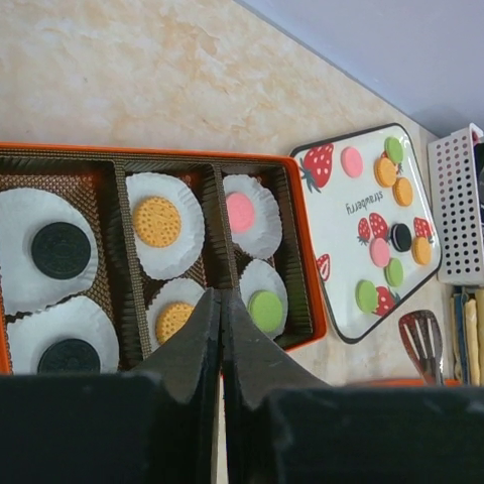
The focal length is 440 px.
**If you cut out the black disc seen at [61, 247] and the pink cookie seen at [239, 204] and pasted them in a row keeping their left-to-right order, which would be leftmost, the black disc or the pink cookie?**
The black disc.

**If a tool sweeps the black disc leftward in the camera image, does the black disc get closer to the pink cookie?**
No.

